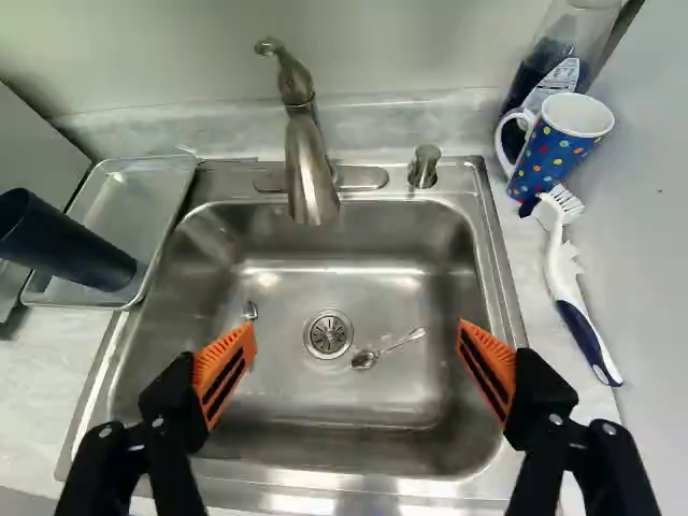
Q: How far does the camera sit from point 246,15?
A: Roughly 14.0 inches
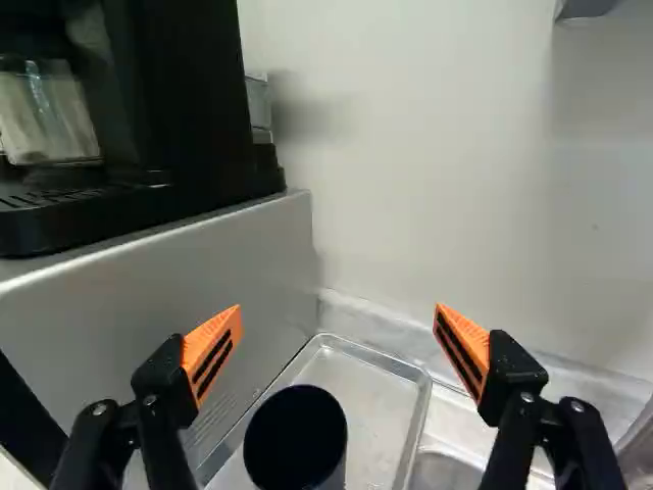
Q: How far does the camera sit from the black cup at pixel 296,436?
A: Roughly 10.4 inches
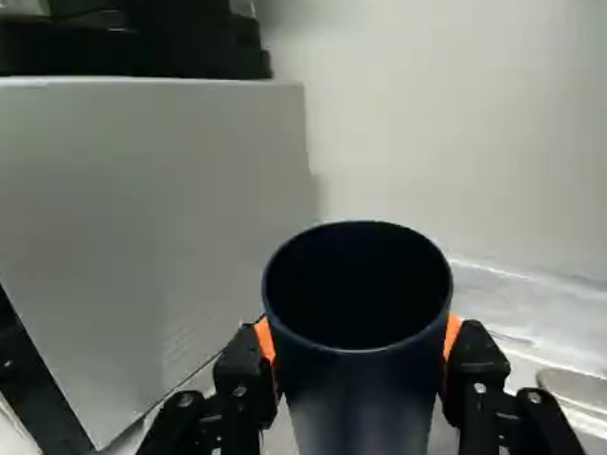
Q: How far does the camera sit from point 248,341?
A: Roughly 5.4 inches
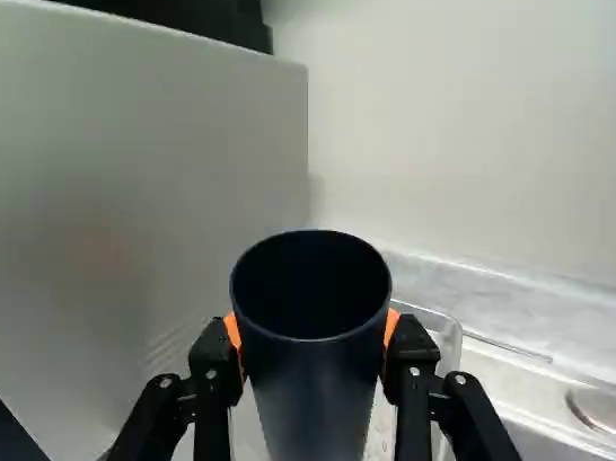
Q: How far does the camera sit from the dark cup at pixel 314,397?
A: Roughly 4.1 inches
